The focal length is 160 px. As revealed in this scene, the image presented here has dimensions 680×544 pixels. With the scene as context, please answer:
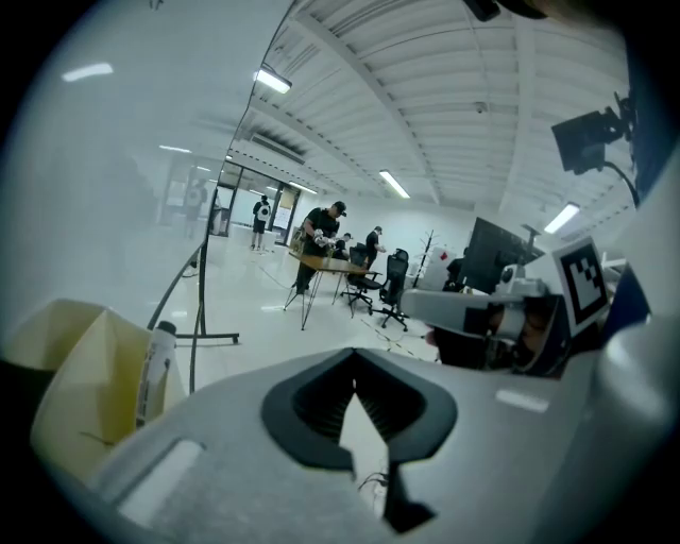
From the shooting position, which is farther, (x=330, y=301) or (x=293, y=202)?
(x=293, y=202)

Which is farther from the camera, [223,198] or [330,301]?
[223,198]

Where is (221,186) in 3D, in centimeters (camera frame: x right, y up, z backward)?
(-334.9, 233.6, -348.2)

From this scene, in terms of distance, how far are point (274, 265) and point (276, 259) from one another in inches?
17.63

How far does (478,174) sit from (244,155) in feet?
17.588

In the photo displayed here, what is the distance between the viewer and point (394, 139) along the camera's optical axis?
1932mm

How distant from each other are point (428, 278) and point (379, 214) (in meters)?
2.229

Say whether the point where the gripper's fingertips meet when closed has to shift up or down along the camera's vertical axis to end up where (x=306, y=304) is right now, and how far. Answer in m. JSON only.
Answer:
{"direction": "down", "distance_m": 0.392}

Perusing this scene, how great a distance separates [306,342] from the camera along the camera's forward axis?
4.512 feet

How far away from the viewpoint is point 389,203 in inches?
156.89

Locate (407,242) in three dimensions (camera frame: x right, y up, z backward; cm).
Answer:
(152.4, 67.3, -361.9)

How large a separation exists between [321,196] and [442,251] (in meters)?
3.898

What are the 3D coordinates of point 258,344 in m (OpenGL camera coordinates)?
(-0.686, -0.600, -1.146)

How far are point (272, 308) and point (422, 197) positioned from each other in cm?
396.8

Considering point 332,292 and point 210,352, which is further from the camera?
point 332,292

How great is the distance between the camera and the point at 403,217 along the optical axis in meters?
3.747

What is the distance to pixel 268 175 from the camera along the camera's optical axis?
393.1 centimetres

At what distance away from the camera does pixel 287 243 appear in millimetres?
4530

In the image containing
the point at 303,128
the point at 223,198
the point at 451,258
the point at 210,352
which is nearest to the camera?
the point at 210,352

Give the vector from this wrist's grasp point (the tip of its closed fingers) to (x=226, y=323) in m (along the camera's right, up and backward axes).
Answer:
(-1.053, -0.419, -1.107)

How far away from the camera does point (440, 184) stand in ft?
8.664

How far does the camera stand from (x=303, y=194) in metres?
4.466

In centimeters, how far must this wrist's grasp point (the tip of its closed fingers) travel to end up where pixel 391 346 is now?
184.1

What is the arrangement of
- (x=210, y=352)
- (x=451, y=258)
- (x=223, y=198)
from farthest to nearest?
(x=223, y=198)
(x=451, y=258)
(x=210, y=352)

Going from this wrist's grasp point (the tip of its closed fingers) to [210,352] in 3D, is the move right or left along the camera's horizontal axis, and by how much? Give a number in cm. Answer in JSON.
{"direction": "left", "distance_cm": 95.1}

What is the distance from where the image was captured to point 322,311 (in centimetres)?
201.5

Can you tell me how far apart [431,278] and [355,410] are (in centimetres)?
254.7
